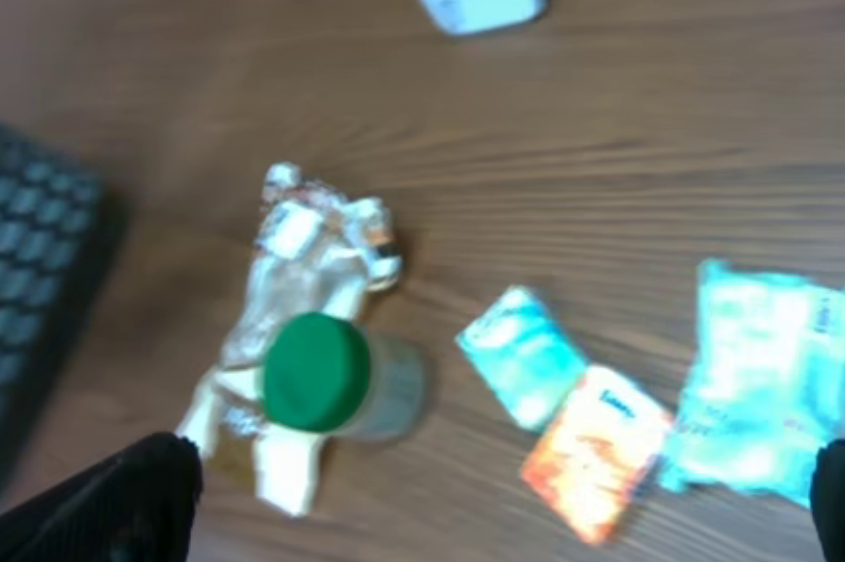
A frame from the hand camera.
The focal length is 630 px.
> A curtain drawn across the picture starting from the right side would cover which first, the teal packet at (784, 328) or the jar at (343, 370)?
the teal packet
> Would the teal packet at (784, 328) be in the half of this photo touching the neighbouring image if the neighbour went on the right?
yes
